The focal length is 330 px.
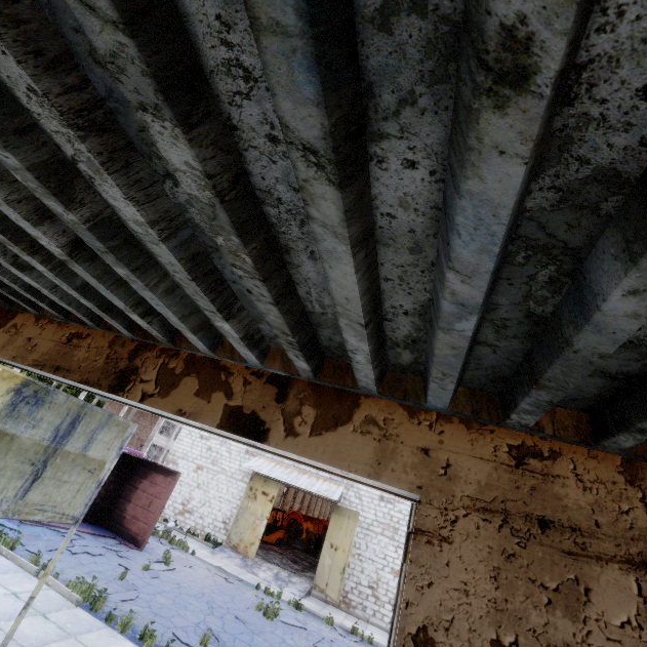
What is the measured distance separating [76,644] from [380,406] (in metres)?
8.73

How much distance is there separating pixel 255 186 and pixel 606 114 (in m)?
1.17

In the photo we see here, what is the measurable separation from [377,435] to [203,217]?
1945mm

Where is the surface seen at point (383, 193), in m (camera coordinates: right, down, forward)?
(0.23, -0.49, 1.24)

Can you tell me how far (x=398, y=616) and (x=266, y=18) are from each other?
9.75 feet

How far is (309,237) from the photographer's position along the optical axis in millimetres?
1579

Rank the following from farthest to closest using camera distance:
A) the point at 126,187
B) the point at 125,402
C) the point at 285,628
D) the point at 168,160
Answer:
the point at 285,628 → the point at 125,402 → the point at 126,187 → the point at 168,160

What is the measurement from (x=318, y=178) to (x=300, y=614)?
17274 millimetres

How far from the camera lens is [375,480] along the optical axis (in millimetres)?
2347

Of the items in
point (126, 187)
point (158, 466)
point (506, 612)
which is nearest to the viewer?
point (126, 187)

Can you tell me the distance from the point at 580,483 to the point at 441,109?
7.84ft

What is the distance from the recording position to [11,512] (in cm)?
474

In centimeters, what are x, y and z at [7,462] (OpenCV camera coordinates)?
(-446, 197, 463)

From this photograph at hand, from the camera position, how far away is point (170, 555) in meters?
13.3

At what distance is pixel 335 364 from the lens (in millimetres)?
2723

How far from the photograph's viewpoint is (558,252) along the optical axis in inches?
48.1

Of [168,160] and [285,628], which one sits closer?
[168,160]

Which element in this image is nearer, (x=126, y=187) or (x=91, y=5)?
(x=91, y=5)

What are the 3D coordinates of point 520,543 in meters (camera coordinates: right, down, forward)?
(1.19, 1.34, 2.00)

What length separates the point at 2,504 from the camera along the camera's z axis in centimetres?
463

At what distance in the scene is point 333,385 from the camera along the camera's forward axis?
2.75m

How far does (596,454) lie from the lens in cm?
217
